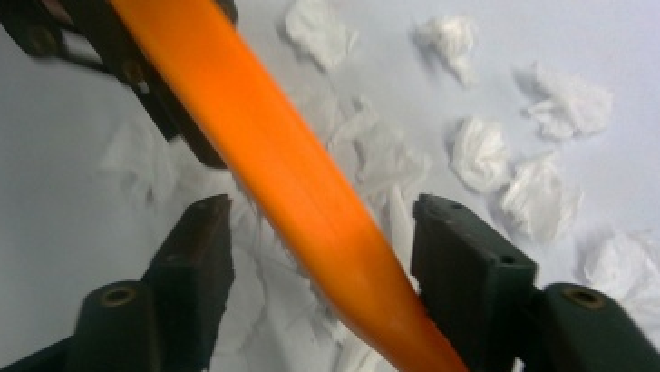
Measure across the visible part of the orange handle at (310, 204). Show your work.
True size ≈ 1.8 cm
Endpoints: (278, 230), (343, 180)
Apparent size = sqrt((343 - 278)^2 + (230 - 180)^2) = 82 px
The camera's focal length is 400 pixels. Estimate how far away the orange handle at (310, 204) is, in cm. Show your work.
Distance from the camera = focal length * true size / apparent size = 400 * 1.8 / 82 = 8.8 cm
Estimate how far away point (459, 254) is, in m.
0.077
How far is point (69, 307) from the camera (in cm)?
17.5
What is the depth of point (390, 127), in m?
0.226
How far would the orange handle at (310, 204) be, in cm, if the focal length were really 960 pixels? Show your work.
Distance from the camera = focal length * true size / apparent size = 960 * 1.8 / 82 = 21.1 cm
